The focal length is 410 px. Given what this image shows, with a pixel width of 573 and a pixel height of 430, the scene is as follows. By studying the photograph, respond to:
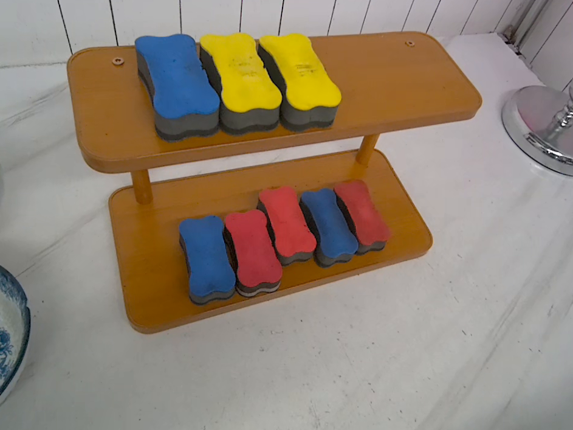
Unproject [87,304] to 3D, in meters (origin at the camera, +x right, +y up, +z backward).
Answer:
(-0.157, -0.067, -0.322)

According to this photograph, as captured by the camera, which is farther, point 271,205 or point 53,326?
point 271,205

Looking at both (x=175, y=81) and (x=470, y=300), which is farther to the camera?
(x=470, y=300)

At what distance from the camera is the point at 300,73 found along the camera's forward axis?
0.883 feet

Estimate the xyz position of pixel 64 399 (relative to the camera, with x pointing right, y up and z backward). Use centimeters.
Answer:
(-15.5, -12.1, -28.2)

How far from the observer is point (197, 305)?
32.8 centimetres

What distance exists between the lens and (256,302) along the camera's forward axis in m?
0.35

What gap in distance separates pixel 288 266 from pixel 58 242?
19.7 centimetres

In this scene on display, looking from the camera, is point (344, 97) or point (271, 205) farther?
point (271, 205)

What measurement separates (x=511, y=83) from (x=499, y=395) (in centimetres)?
46.1

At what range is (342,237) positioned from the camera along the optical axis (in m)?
0.36

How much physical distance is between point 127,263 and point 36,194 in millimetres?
111

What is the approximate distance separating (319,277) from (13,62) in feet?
1.38

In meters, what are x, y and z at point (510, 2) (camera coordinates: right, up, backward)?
(0.383, 0.339, -0.711)

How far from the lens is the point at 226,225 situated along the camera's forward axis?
353mm

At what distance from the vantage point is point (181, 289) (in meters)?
0.33

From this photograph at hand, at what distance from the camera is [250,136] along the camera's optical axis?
10.13 inches

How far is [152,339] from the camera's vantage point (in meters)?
0.32

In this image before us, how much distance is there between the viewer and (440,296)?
0.39m

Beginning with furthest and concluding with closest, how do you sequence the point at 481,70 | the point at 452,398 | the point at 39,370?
1. the point at 481,70
2. the point at 452,398
3. the point at 39,370

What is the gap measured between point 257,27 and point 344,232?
336 millimetres

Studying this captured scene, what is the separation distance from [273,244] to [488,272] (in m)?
0.23

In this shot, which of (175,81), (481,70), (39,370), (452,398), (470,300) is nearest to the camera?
(175,81)
